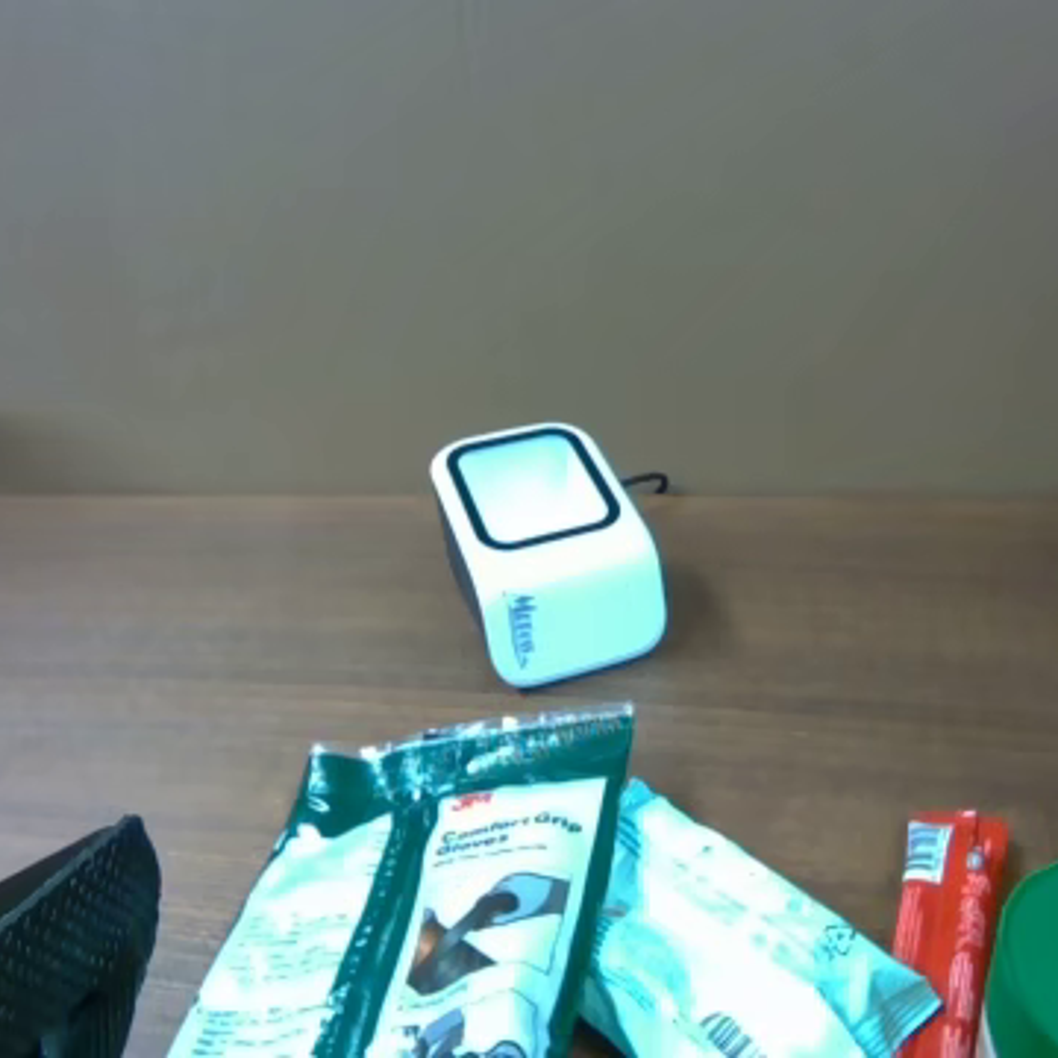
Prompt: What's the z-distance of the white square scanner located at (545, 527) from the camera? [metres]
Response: Its depth is about 0.455m.

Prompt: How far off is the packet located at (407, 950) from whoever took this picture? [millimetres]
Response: Estimated at 285mm.

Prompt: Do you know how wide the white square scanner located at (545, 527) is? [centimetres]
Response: Around 9.1cm across.

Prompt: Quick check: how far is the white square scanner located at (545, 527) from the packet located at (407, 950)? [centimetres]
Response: Just about 21.4cm.

